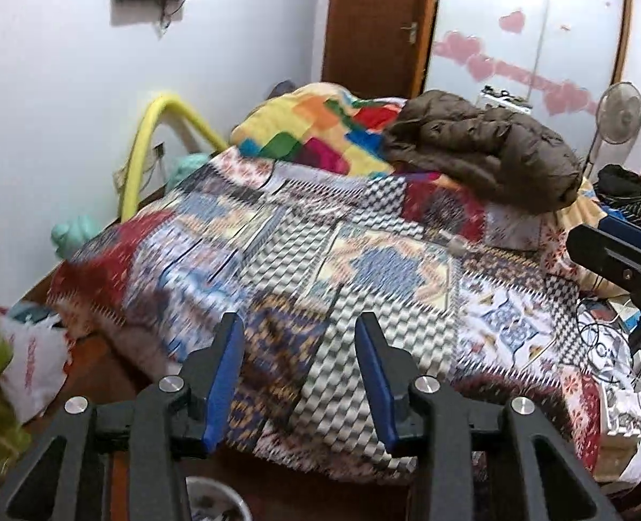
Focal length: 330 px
Which one's further back, the bed located at (353,269) or the bright blanket located at (300,134)? Answer in a sentence.
The bright blanket is the farther one.
Need depth of the white plastic bag located at (31,366) from the camera. Answer in a sentence.
It's about 586 mm away.
Which one's nearer, the brown padded jacket located at (483,151) or the door located at (375,1)? Answer in a sentence.
The brown padded jacket is closest.
Camera-wise, pixel (307,477) or pixel (201,138), which is closer? Answer in a sentence.
Pretty sure it's pixel (307,477).
What's the as-the-crow-flies distance from pixel (473,418) to the bright blanket located at (300,134)? Answer in a sentence.
I'd say 898 mm.
What's the distance from my viewpoint to pixel (490,352)? Answer in a sentence.
It's about 437 mm away.
does the wooden floor located at (300,505) sit further than 1000 mm away from the lens
no
